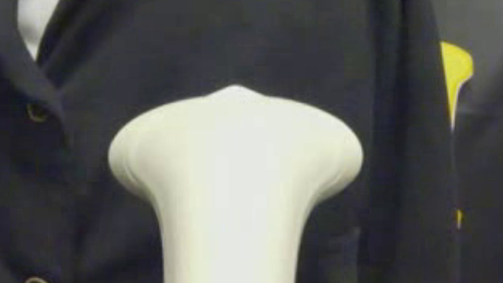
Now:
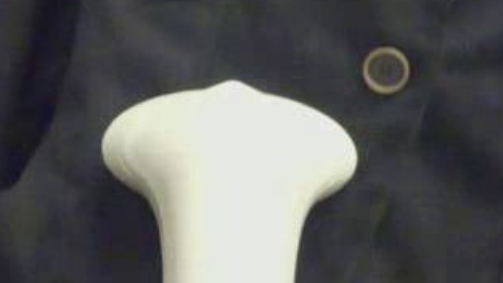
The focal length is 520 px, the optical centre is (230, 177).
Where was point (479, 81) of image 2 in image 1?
[119, 277]
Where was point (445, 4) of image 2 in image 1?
[70, 218]
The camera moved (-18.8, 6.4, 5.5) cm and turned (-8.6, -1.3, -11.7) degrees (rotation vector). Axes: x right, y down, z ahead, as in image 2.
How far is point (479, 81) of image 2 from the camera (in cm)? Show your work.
Same point in image 1: (119, 277)
Lens distortion: too large to triangulate
Depth ≈ 23.4 cm
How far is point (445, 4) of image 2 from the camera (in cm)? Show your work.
Same point in image 1: (70, 218)
Lens distortion: too large to triangulate
Depth ≈ 22.5 cm
